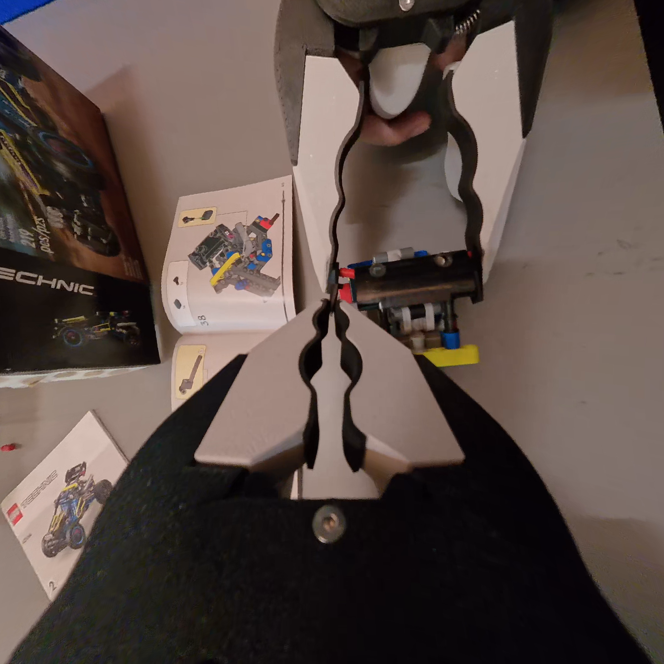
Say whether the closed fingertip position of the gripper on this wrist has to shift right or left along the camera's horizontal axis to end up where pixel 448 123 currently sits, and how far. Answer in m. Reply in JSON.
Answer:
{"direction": "right", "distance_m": 0.053}

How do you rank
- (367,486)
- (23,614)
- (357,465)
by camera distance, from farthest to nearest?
(23,614) > (367,486) > (357,465)

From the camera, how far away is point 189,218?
0.767 feet

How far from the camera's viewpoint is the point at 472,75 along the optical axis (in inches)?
4.42

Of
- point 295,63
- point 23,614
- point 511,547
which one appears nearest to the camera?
point 511,547

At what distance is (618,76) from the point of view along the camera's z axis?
183mm

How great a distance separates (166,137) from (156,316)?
0.542 feet

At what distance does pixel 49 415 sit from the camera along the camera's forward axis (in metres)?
0.261

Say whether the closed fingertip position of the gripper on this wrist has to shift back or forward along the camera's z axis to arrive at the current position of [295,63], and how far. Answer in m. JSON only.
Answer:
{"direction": "back", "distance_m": 0.035}

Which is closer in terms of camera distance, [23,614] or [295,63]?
[295,63]

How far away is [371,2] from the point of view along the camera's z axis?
10.5 cm

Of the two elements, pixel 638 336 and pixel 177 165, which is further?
pixel 177 165

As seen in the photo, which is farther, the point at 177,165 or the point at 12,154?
the point at 177,165

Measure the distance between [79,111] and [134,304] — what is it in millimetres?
178

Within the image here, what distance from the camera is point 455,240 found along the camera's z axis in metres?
0.198

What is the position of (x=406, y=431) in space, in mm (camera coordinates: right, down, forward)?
(19, 25, 71)

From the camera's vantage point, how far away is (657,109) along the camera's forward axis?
177mm

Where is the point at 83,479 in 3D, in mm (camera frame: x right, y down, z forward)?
(-219, 130, 246)

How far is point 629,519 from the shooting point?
6.52 inches

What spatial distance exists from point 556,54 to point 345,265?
202 mm

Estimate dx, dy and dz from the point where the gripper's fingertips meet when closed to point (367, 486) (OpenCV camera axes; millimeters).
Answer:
(25, 125, 46)

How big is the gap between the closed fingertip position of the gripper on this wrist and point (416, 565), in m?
0.120

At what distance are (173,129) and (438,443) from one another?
0.331 meters

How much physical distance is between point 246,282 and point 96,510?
9.39 inches

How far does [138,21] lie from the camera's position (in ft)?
0.889

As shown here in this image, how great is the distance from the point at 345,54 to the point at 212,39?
21.5cm

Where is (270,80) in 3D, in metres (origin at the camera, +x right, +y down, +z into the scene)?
(-0.052, -0.214, 0.237)
